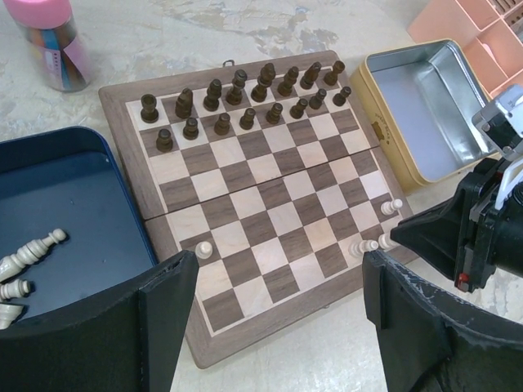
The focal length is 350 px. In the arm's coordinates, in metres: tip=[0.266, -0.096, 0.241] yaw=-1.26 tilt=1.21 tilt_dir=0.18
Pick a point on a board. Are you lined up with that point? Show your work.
Board: at (274, 189)
Spot straight below the gripper: (221, 297)
Error right in the picture ≈ 0.047 m
Error up in the picture ≈ 0.112 m
Picture right, in the arm's axes = (cos(yaw), sin(yaw)) = (cos(-1.26), sin(-1.26)) = (0.306, -0.952)
Picture up, in the arm's axes = (-sin(yaw), cos(yaw)) = (0.952, 0.306)
Move = error right × picture right + error up × picture up = 0.047 × (0.306, -0.952) + 0.112 × (0.952, 0.306) = (0.121, -0.010) m
Target = tip + move = (0.266, -0.096) + (0.121, -0.010) = (0.387, -0.106) m
Length of the move = √(0.121² + (-0.010)²) = 0.121 m
Lined up (within 0.02 m)? 0.121 ≥ 0.02, so no
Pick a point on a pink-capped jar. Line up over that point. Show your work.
Pink-capped jar: at (43, 16)
Spot straight below the gripper: (221, 297)
Error right in the picture ≈ -0.162 m
Error up in the picture ≈ 0.195 m
Picture right, in the arm's axes = (cos(yaw), sin(yaw)) = (cos(-1.26), sin(-1.26)) = (0.306, -0.952)
Picture up, in the arm's axes = (-sin(yaw), cos(yaw)) = (0.952, 0.306)
Move = error right × picture right + error up × picture up = -0.162 × (0.306, -0.952) + 0.195 × (0.952, 0.306) = (0.136, 0.214) m
Target = tip + move = (0.266, -0.096) + (0.136, 0.214) = (0.402, 0.118) m
Length of the move = √(0.136² + 0.214²) = 0.254 m
Lined up before the move (within 0.02 m)? 0.254 ≥ 0.02, so no
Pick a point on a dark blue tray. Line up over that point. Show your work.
Dark blue tray: at (36, 184)
Spot straight below the gripper: (221, 297)
Error right in the picture ≈ -0.174 m
Error up in the picture ≈ 0.096 m
Picture right, in the arm's axes = (cos(yaw), sin(yaw)) = (cos(-1.26), sin(-1.26)) = (0.306, -0.952)
Picture up, in the arm's axes = (-sin(yaw), cos(yaw)) = (0.952, 0.306)
Move = error right × picture right + error up × picture up = -0.174 × (0.306, -0.952) + 0.096 × (0.952, 0.306) = (0.038, 0.195) m
Target = tip + move = (0.266, -0.096) + (0.038, 0.195) = (0.304, 0.099) m
Length of the move = √(0.038² + 0.195²) = 0.199 m
Lined up before the move (within 0.02 m)? 0.199 ≥ 0.02, so no
